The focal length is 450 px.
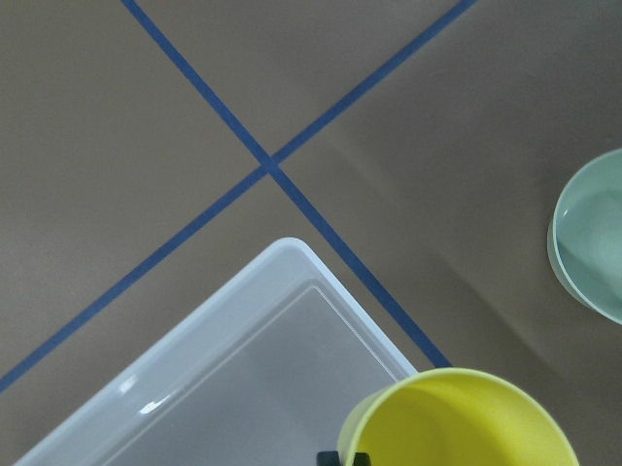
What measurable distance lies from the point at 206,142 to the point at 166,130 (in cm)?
3.8

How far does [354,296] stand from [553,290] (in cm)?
13.8

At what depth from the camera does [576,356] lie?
0.991 feet

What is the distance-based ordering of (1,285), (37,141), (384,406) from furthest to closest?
1. (37,141)
2. (1,285)
3. (384,406)

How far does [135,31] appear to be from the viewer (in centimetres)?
40.5

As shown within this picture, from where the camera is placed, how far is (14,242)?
378 millimetres

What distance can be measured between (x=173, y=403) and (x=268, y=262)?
0.124 m

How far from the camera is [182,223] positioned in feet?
1.183

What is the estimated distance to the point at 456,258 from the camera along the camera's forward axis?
0.326 m

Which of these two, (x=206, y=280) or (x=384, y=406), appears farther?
(x=206, y=280)

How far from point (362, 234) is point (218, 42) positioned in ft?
0.694

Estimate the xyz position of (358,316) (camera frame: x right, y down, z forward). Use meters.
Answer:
(0.034, 0.058, 0.326)

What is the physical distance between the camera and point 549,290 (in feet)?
1.028

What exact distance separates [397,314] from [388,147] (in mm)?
128

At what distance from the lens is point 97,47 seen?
408 mm

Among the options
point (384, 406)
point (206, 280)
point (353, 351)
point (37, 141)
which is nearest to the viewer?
point (384, 406)

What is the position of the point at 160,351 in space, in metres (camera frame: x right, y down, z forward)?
(-0.110, 0.085, 0.331)

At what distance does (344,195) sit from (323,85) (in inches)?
3.76

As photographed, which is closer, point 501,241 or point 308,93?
point 501,241

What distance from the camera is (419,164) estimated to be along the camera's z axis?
0.344 meters

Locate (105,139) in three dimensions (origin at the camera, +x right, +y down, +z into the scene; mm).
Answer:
(-176, -83, 387)

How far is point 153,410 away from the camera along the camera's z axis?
1.090 ft

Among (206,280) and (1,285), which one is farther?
(1,285)
